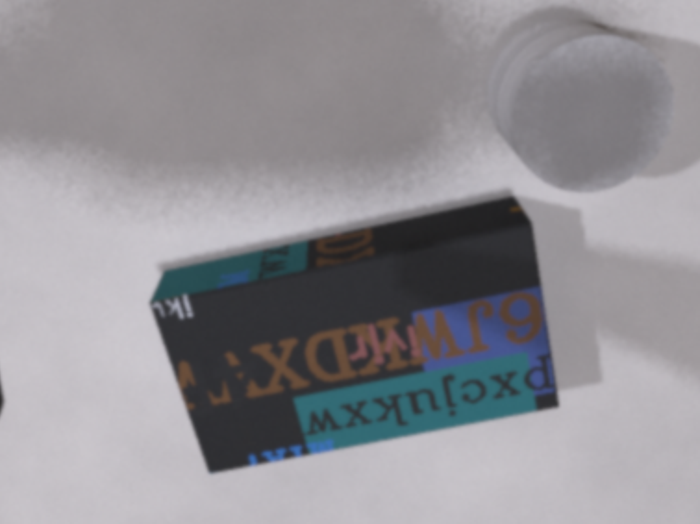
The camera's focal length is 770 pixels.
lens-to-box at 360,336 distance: 196 millimetres
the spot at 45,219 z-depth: 202 millimetres
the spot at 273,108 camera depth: 192 millimetres
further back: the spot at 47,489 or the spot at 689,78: The spot at 47,489
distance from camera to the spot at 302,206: 203 millimetres
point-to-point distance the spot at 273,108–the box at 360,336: 62 millimetres
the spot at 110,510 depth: 243 millimetres
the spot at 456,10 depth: 183 millimetres
